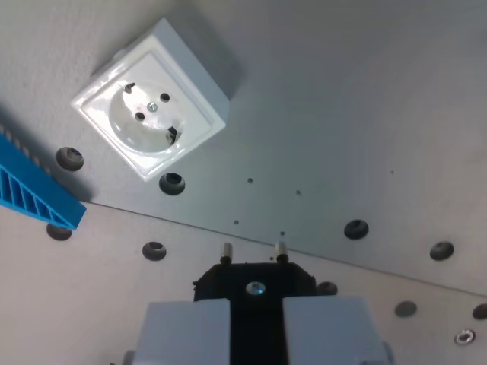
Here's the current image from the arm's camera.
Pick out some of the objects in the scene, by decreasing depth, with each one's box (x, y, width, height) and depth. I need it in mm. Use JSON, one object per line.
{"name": "blue plastic part", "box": [0, 135, 86, 95], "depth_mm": 290}
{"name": "white power socket", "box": [72, 19, 158, 162], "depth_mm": 264}

